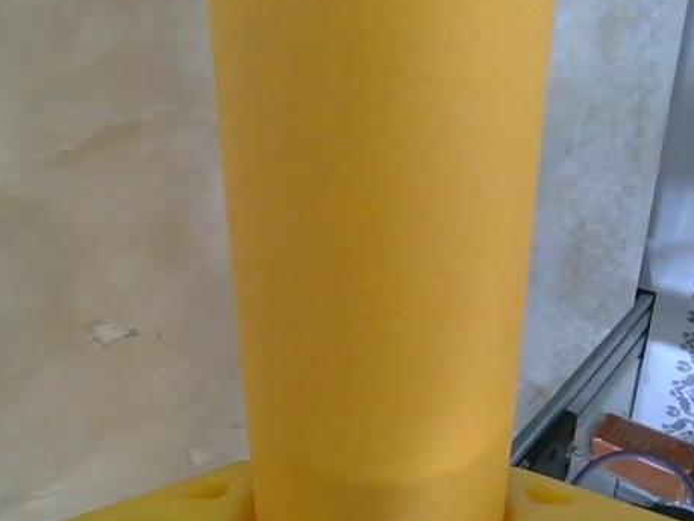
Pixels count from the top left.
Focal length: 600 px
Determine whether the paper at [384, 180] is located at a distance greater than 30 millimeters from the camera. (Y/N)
Y.
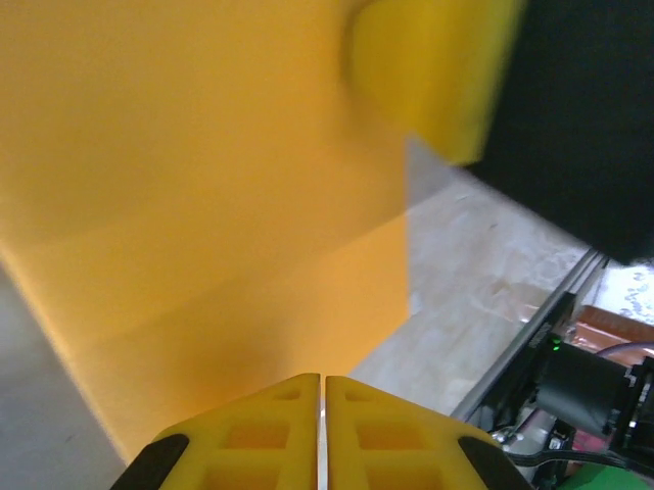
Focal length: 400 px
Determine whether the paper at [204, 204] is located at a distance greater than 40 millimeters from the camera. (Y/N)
Y.
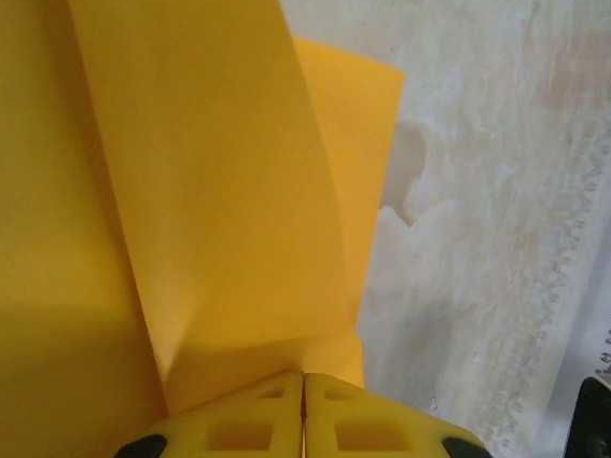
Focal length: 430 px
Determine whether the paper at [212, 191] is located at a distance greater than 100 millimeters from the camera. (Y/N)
N.
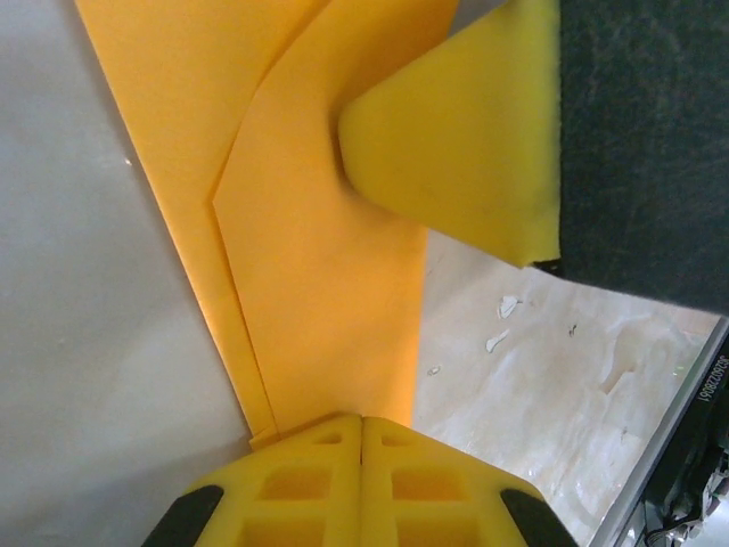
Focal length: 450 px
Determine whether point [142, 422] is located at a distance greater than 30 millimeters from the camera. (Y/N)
Y.
